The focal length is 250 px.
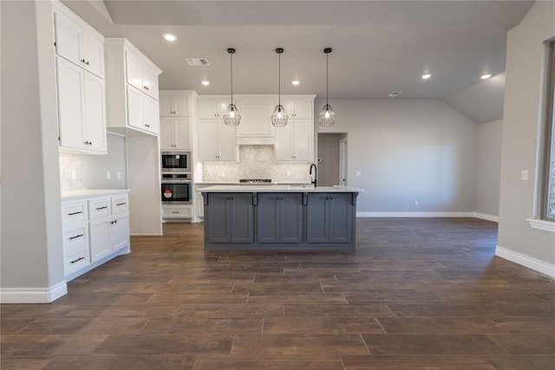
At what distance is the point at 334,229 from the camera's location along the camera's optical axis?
12.7 ft

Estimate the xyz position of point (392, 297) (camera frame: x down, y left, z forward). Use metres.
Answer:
(1.08, -1.11, 2.38)

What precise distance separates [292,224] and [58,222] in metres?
2.80

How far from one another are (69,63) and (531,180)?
5.70 metres

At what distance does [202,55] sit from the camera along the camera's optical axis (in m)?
3.94

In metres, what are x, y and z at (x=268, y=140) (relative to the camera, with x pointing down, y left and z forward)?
(-1.09, 0.23, 6.12)

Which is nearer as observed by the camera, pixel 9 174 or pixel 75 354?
pixel 75 354

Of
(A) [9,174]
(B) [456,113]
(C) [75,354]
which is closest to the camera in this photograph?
(C) [75,354]

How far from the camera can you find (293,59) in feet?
13.4

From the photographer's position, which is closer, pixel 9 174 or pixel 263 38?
pixel 9 174

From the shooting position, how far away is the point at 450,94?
6.05 metres

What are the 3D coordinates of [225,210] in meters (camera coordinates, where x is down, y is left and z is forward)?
(0.39, 0.82, 3.88)

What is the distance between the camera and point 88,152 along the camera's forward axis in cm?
321

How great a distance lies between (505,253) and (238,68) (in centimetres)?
498

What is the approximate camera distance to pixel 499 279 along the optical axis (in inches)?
109

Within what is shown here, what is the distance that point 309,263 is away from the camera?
3266 millimetres

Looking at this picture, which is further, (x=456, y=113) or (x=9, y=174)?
(x=456, y=113)

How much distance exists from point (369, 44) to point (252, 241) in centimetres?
342

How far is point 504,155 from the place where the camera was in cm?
340

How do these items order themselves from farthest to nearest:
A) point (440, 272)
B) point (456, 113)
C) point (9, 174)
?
point (456, 113) > point (440, 272) > point (9, 174)

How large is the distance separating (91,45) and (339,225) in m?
4.23

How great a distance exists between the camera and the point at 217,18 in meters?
3.04

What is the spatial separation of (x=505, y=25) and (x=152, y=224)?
6.21 m
